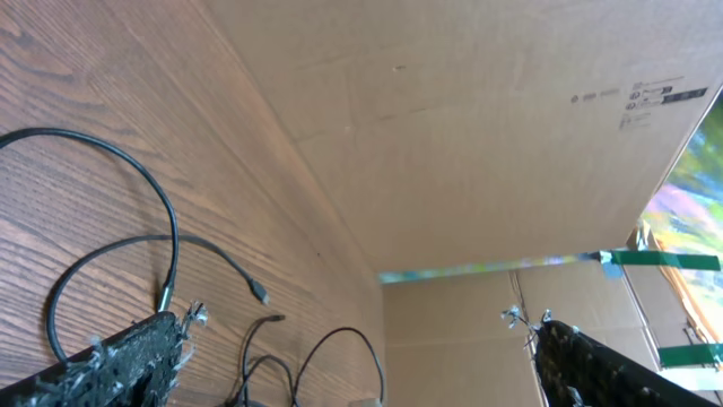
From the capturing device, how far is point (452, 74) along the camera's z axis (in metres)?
0.60

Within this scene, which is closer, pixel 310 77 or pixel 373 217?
pixel 310 77

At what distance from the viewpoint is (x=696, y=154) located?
1.25 m

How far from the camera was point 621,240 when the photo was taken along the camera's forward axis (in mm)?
1065

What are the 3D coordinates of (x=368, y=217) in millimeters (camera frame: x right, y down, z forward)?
(16, 34, 954)

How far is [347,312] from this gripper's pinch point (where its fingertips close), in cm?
79.0

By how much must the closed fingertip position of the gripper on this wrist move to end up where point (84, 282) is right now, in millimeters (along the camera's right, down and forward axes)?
(-199, 22, 166)

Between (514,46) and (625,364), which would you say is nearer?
(625,364)

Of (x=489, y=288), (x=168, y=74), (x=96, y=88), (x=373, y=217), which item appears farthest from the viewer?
(x=489, y=288)

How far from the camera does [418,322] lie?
47.19 inches

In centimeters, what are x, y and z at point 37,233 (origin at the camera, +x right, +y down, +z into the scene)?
(-21.2, 1.9, 23.7)

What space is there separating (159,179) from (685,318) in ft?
4.30

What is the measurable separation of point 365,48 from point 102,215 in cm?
42.1

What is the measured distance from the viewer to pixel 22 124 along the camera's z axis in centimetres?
23.9

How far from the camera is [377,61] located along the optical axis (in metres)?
0.57

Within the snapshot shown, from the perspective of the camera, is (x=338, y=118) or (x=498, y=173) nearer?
(x=338, y=118)

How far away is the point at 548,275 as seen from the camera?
1168 millimetres

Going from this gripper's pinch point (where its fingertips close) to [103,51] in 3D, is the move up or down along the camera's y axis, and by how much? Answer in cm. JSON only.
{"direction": "up", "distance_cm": 16.4}

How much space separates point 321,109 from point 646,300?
107.8 cm

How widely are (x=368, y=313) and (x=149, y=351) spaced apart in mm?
1000

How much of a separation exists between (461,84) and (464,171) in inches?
9.37

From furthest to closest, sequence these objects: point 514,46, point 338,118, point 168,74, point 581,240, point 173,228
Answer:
point 581,240 > point 338,118 > point 514,46 > point 168,74 > point 173,228

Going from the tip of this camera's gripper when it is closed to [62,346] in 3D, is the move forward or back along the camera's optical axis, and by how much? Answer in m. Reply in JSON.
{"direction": "forward", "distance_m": 0.145}

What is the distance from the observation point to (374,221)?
0.97 metres

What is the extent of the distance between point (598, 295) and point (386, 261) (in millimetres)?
642

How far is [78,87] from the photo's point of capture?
28.2 centimetres

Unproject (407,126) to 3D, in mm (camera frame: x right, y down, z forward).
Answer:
(84, -148, 693)
